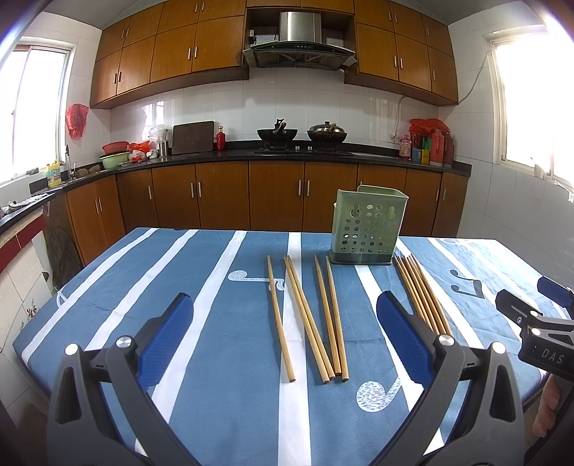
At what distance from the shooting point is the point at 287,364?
0.686 feet

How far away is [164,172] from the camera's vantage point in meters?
1.39

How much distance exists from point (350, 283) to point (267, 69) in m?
2.03

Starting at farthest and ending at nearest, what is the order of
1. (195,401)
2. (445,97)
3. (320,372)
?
1. (445,97)
2. (320,372)
3. (195,401)

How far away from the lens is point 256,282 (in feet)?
1.16

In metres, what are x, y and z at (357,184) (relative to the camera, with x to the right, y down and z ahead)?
(0.504, -0.350, 1.485)

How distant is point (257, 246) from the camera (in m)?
0.47

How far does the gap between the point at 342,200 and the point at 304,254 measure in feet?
0.47

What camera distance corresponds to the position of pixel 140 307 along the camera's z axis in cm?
26.7

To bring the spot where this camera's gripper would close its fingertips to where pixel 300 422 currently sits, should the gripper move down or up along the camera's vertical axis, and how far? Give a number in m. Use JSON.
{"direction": "down", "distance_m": 0.138}

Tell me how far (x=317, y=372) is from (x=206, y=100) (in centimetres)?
217.9

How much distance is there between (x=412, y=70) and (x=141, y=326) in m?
2.27

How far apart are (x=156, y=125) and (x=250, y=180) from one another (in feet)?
4.29

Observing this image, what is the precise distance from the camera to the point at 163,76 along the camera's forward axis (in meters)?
1.24

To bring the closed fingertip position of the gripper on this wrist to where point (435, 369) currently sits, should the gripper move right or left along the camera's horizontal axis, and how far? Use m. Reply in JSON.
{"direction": "right", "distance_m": 0.054}

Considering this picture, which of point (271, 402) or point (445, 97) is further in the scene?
point (445, 97)

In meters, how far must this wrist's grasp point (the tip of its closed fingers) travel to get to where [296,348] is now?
0.14

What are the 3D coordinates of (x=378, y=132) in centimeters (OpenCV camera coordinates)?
(88.9, -98.6, 184.4)

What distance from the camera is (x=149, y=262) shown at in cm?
38.5

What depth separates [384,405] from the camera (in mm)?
154

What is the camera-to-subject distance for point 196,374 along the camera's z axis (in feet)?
0.61

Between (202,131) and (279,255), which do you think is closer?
(279,255)

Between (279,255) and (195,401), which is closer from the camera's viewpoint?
(195,401)

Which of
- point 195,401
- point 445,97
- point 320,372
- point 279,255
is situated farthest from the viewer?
point 445,97

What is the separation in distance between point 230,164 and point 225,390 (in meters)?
1.41

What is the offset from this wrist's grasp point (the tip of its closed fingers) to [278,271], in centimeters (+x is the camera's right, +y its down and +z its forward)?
(-1.4, 3.2, 25.6)

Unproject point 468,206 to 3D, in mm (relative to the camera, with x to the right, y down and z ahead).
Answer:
(1658, -253, 1492)
